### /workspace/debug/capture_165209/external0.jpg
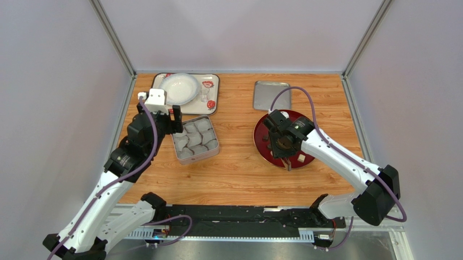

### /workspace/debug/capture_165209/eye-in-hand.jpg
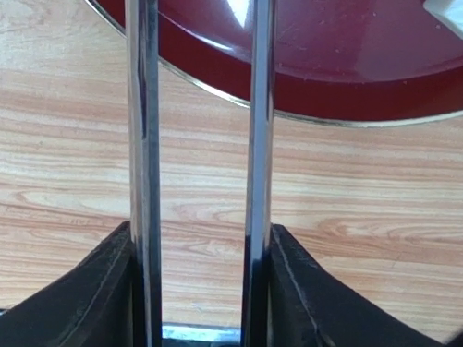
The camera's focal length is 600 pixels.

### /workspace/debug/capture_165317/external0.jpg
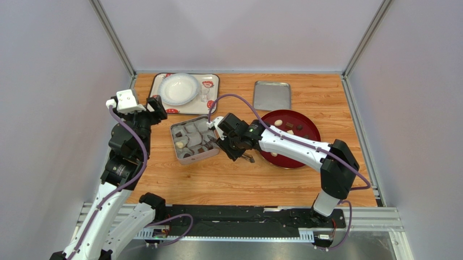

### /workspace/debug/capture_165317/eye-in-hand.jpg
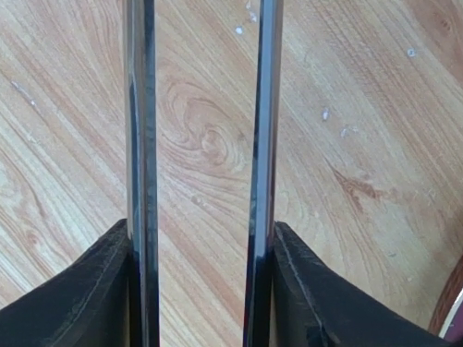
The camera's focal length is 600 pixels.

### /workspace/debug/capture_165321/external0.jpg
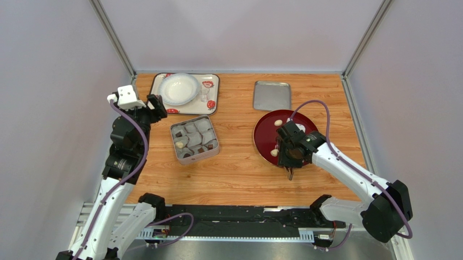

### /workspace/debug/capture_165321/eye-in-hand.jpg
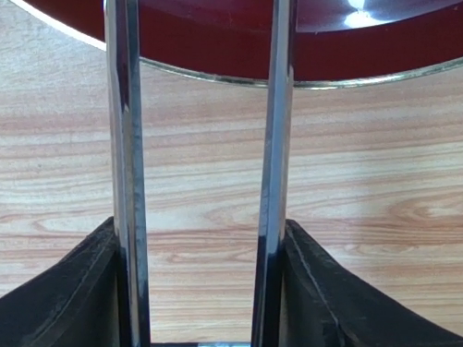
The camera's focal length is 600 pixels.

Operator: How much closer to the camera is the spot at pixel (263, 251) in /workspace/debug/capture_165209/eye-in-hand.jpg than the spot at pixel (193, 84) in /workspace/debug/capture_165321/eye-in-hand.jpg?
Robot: 104mm
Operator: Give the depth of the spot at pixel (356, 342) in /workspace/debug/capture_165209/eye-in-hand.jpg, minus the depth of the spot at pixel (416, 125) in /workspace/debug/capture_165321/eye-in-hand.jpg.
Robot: -155mm
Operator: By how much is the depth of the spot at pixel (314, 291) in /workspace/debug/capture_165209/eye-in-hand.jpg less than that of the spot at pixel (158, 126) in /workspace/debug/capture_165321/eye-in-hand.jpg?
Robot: 137mm
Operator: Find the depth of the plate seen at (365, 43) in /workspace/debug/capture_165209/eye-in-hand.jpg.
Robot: 264mm
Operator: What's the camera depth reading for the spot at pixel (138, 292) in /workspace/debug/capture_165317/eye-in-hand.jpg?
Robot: 116mm
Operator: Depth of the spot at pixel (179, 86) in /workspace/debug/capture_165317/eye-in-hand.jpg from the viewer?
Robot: 238mm
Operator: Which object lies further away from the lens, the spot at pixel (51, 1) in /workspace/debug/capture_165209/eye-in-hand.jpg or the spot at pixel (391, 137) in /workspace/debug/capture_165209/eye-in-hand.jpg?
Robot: the spot at pixel (391, 137) in /workspace/debug/capture_165209/eye-in-hand.jpg
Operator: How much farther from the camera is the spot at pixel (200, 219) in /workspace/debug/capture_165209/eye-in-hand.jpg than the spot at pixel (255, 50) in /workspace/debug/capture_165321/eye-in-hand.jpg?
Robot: 102mm
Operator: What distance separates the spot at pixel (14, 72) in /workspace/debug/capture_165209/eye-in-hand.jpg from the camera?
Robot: 254mm
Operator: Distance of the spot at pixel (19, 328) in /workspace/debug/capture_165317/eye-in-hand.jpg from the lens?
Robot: 79mm
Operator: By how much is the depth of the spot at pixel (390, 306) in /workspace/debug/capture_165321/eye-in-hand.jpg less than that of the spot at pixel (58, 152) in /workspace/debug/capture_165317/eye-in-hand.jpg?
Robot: 158mm
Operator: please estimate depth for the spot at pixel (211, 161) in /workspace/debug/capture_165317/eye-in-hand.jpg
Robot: 251mm
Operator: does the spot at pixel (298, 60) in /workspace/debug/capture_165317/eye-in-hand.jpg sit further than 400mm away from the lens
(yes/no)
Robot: no
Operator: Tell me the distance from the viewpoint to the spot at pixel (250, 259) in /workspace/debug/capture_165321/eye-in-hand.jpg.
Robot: 266mm
